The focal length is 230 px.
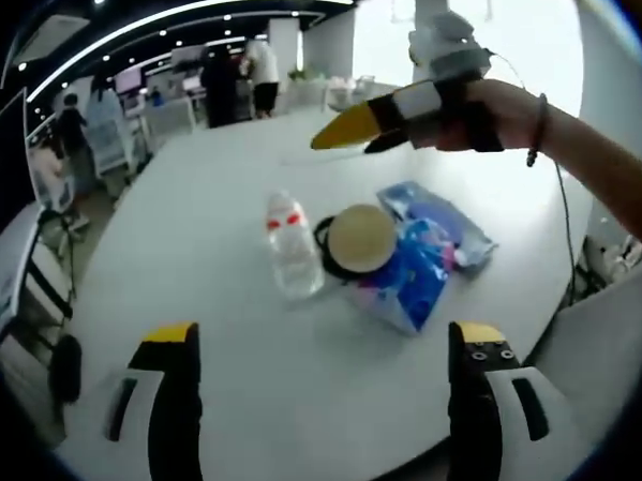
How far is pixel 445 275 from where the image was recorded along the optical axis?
0.238m

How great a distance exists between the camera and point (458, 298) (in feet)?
0.769

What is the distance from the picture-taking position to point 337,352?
196 millimetres

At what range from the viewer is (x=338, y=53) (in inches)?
140.40

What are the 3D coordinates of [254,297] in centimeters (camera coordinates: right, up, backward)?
(-7.4, -6.4, -24.3)

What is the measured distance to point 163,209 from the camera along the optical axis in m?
0.376

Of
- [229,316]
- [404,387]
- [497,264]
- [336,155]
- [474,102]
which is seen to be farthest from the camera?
[336,155]

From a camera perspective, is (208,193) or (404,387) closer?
(404,387)

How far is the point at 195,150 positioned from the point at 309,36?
6046 mm

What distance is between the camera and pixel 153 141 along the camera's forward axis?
5.429 ft

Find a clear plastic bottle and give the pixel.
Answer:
(289, 247)

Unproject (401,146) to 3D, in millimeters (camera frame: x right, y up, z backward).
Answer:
(253, 294, -640)

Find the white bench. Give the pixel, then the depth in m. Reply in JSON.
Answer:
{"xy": [238, 224], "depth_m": 0.341}

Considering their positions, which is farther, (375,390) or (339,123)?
(375,390)

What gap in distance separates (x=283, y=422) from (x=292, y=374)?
0.048 m

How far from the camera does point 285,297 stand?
0.244 meters

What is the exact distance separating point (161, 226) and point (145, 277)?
123mm

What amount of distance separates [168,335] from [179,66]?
128.52 inches

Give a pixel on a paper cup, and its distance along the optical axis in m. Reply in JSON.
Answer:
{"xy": [362, 238], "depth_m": 0.229}

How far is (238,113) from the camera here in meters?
2.259
